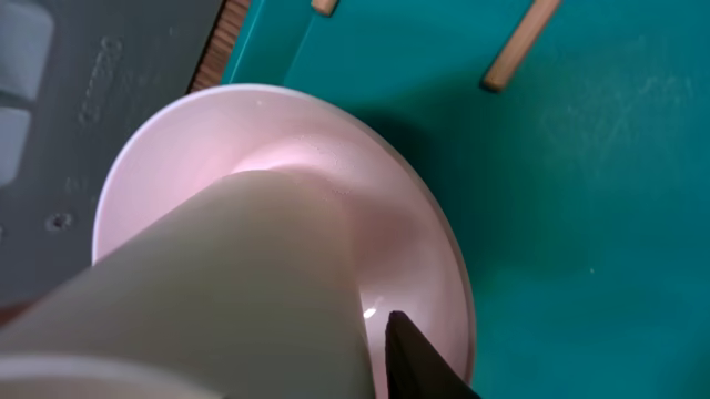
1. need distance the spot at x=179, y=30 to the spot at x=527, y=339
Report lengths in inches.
about 6.8 in
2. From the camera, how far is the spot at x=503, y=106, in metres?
about 0.116 m
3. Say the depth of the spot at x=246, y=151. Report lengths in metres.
about 0.119 m
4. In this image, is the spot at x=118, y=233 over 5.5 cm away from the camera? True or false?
true
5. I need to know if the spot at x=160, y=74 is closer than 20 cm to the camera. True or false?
true
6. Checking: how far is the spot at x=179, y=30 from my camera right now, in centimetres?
about 13.8 cm
